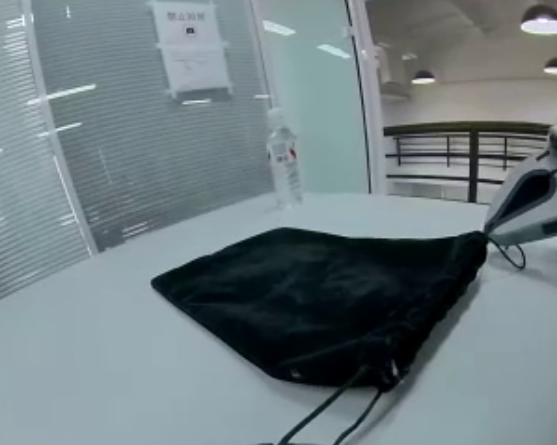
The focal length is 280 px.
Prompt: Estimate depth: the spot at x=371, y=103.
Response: approx. 215.2cm

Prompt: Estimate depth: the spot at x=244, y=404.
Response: approx. 14.0cm

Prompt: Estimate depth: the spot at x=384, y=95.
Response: approx. 513.8cm

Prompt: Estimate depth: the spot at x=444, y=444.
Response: approx. 9.4cm

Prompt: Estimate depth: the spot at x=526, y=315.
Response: approx. 17.3cm

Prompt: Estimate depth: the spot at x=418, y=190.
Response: approx. 272.5cm

